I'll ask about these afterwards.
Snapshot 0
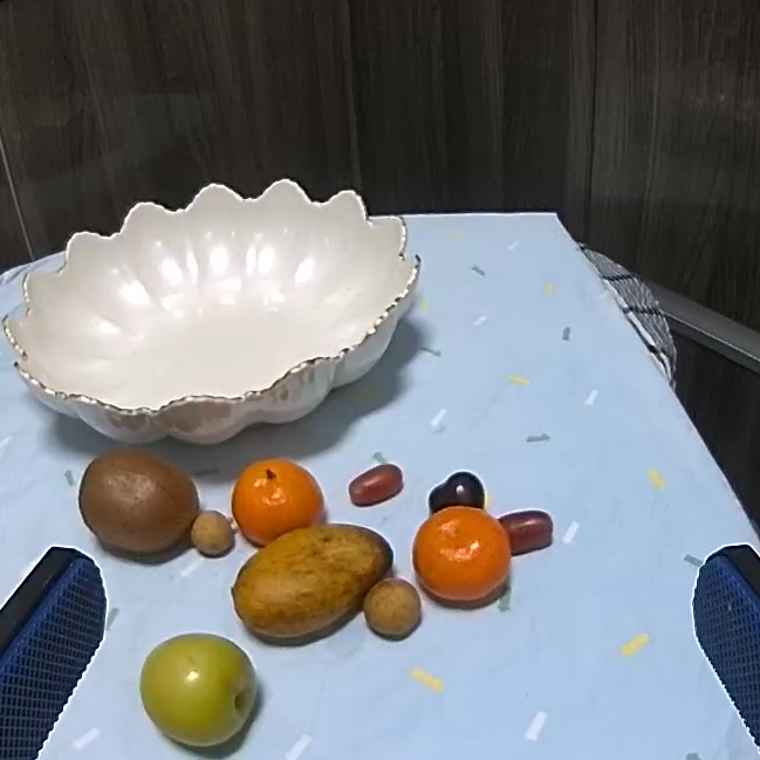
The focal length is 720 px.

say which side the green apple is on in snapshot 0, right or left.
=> Left
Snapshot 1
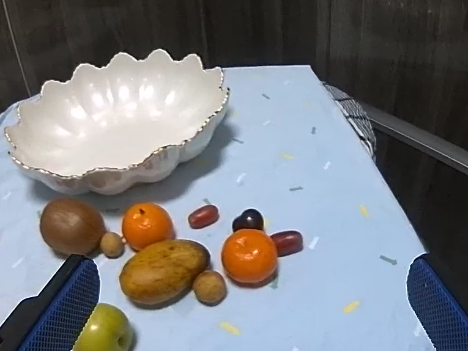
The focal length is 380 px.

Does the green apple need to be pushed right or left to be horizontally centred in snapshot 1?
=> Right
